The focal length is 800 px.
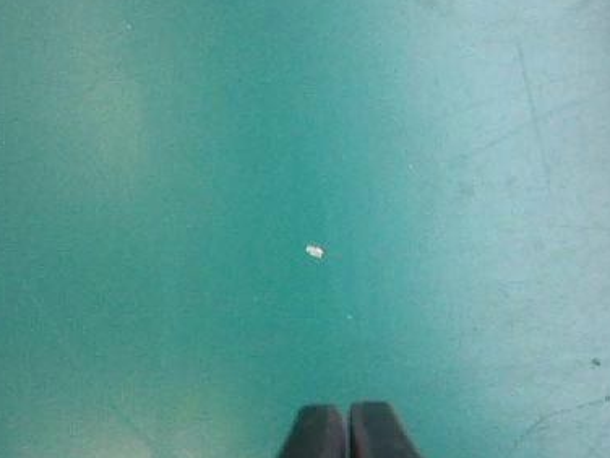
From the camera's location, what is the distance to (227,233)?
328 millimetres

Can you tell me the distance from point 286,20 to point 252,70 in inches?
1.04

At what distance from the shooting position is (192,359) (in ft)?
1.04

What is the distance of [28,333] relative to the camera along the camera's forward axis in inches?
13.13

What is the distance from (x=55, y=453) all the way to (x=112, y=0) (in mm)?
196

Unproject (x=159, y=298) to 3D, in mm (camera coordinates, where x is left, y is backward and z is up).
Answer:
(59, -326, -28)

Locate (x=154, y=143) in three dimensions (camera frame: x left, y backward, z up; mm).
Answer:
(63, -344, 36)

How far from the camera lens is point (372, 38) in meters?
0.34

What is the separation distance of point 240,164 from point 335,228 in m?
0.05

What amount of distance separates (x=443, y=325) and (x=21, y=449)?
17.3cm

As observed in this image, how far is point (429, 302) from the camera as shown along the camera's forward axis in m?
0.30

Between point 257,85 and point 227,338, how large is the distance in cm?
10.7

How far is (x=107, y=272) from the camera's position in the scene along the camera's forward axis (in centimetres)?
33.3

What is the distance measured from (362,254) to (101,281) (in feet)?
0.36

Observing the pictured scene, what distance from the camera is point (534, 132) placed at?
0.31 meters

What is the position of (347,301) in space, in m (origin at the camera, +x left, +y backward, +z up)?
(-0.017, -0.311, -0.028)

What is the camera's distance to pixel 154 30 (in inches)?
14.08

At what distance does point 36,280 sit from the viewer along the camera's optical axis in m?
0.34
